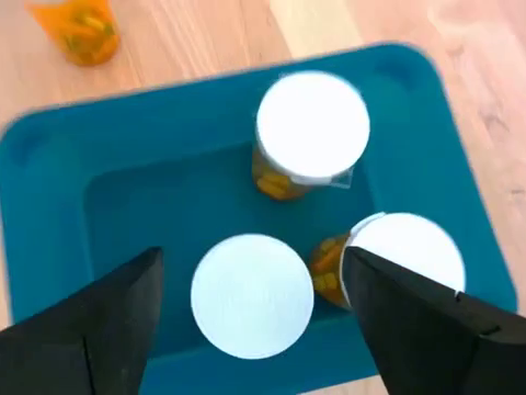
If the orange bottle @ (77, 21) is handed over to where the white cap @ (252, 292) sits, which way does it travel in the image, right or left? right
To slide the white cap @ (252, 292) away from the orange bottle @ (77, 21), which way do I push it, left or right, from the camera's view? right
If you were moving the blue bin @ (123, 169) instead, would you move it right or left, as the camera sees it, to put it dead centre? right
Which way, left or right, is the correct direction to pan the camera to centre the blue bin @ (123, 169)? left
